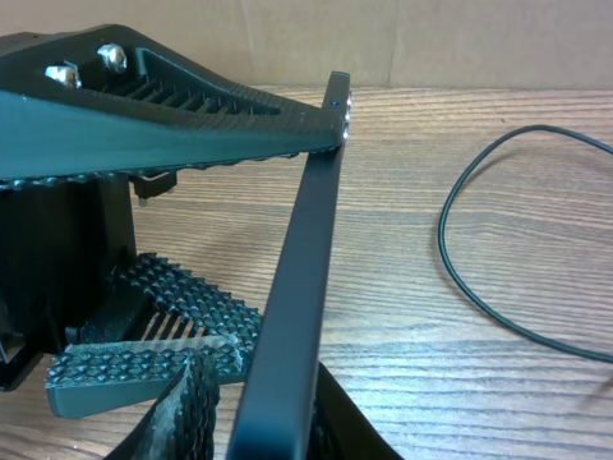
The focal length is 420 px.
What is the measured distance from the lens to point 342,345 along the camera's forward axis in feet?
1.00

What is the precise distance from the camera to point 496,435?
0.27 meters

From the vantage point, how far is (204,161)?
8.8 centimetres

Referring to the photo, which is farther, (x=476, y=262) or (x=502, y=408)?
(x=476, y=262)

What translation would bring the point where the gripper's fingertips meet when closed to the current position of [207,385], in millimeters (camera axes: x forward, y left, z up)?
(-17, 9, 5)

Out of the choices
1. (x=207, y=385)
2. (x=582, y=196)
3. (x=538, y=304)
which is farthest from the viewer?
(x=582, y=196)

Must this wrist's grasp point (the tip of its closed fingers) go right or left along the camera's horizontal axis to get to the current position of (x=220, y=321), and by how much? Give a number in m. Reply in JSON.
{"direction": "left", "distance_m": 0.021}

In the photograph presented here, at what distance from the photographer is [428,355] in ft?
0.98

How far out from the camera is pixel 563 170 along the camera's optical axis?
1.227 ft

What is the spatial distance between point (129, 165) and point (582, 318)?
0.33m

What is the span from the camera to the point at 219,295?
0.514 ft

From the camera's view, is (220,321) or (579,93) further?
(579,93)

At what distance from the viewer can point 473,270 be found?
0.33 meters

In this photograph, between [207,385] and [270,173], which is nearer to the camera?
[207,385]

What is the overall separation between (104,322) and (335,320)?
202 mm

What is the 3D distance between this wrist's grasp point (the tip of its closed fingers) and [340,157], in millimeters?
54

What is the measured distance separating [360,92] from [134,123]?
0.39m

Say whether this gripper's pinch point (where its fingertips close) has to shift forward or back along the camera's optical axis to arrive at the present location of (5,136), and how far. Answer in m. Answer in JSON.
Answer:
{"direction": "back", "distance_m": 0.019}

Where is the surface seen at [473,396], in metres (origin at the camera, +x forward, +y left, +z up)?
(0.284, -0.109, -0.110)

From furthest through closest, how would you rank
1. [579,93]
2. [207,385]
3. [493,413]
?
1. [579,93]
2. [493,413]
3. [207,385]

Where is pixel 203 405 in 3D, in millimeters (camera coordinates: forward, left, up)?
(71, 18, -31)

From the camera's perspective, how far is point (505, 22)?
376mm

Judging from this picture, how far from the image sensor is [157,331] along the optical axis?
5.83 inches

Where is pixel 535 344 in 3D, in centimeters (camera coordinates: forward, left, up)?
(30.0, -15.6, -7.8)

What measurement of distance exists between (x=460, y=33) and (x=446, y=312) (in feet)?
0.83

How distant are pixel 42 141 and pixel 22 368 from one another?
9.4cm

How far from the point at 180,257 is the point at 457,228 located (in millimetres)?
233
